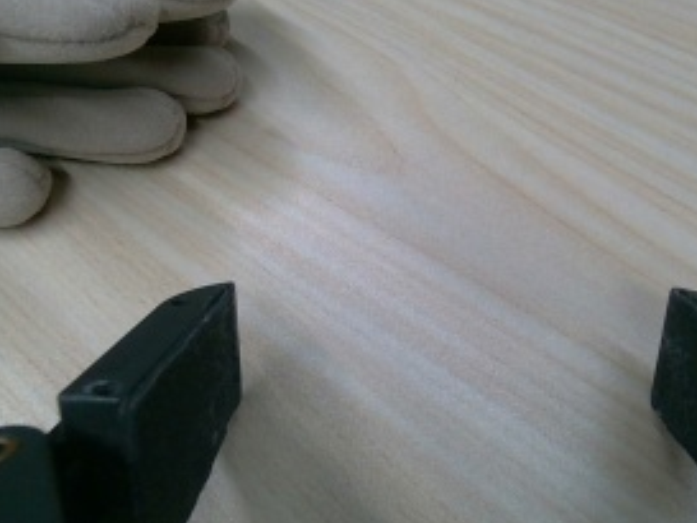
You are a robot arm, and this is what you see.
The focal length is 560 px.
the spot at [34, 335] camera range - 11.6 centimeters
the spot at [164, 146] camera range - 13.3 centimeters
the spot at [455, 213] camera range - 12.3 centimeters
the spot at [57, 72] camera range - 13.2 centimeters
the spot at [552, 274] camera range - 11.4 centimeters
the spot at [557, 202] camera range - 12.3 centimeters
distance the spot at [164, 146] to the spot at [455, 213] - 6.9 centimeters
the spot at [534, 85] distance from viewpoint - 14.1 centimeters
